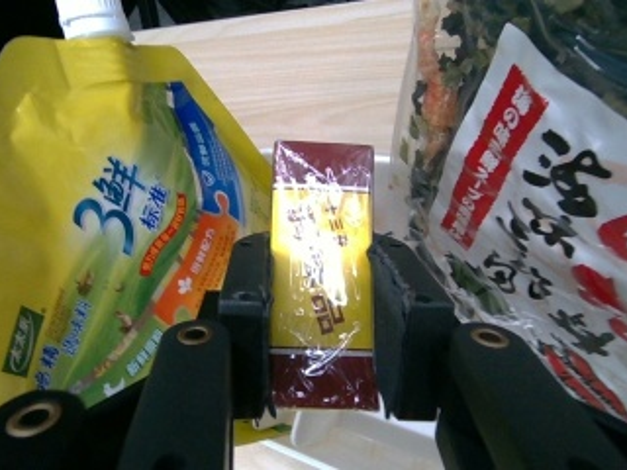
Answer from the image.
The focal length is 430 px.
> Could you estimate how far the yellow spouted pouch at (x=69, y=243) is from the camera?
4.7 in
> Which one is farther, camera-wise: pixel (x=363, y=32) or pixel (x=108, y=188)?
Pixel (x=363, y=32)
> I want to know how far pixel (x=49, y=83) is from the camera.
4.3 in
